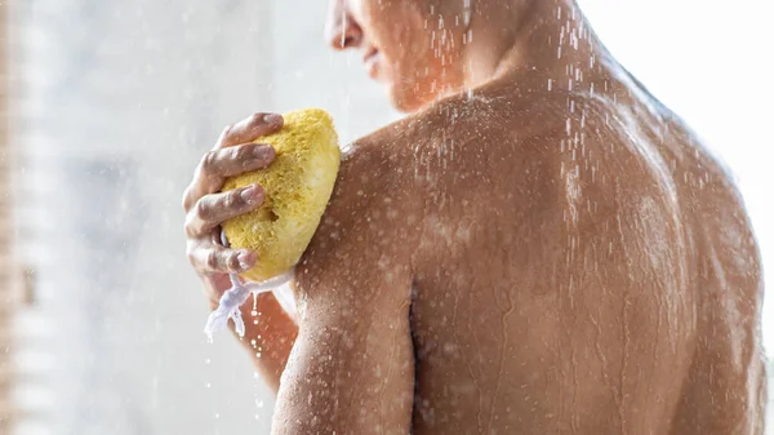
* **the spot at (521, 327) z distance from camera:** 95 cm
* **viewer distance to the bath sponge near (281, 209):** 95 cm
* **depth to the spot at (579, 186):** 97 cm
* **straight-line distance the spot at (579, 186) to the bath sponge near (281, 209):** 21 cm
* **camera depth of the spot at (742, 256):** 107 cm
